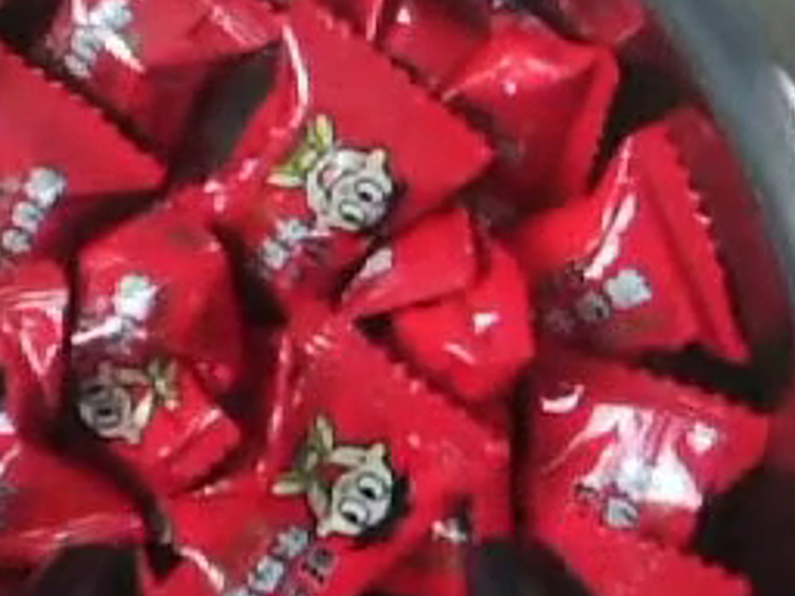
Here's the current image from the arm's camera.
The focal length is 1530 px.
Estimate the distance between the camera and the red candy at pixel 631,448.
The red candy at pixel 631,448 is at a depth of 184 mm.
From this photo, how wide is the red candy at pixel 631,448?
The red candy at pixel 631,448 measures 24 mm across.
